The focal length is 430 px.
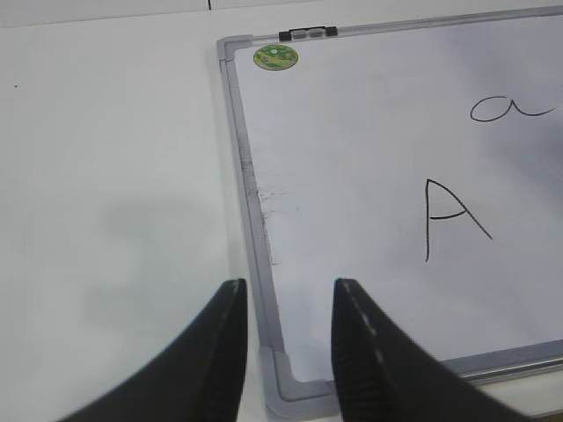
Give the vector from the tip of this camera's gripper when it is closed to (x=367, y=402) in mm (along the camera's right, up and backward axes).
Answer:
(13, -2, 40)

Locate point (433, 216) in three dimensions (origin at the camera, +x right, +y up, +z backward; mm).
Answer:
(130, -17, -374)

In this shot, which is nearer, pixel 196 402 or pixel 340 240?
pixel 196 402

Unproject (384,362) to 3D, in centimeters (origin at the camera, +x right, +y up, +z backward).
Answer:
(1.8, -2.9, -7.7)

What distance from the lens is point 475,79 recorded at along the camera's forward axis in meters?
0.49

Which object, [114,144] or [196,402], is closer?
[196,402]

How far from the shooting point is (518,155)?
0.42 m

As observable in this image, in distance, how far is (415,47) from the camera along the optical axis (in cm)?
53.4

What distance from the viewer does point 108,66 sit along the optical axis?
525 millimetres

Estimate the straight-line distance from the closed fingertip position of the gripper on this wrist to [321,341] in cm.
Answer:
19.9

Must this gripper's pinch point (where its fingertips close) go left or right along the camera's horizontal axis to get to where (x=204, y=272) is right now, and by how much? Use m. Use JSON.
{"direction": "left", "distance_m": 0.065}

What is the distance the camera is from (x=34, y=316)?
32.6cm

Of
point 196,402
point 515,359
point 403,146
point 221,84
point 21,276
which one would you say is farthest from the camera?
point 221,84

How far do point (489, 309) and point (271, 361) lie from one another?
16.4cm

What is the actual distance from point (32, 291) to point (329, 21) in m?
0.47

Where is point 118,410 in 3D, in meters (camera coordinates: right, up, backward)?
(-0.023, -0.031, -0.062)

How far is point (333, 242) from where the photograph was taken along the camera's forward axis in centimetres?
35.9

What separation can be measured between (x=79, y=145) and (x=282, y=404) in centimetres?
32.0

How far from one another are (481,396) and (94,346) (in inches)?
11.96

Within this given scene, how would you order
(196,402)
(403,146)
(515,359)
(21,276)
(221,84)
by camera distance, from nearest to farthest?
(196,402)
(515,359)
(21,276)
(403,146)
(221,84)

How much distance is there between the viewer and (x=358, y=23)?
1.905ft

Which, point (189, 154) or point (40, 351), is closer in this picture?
point (40, 351)

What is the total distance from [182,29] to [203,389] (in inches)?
22.80

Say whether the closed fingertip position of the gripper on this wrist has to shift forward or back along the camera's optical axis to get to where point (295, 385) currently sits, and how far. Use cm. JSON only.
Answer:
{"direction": "forward", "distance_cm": 16.6}

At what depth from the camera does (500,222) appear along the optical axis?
36.9 cm

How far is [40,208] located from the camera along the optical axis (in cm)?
39.0

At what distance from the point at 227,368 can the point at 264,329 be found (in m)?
0.23
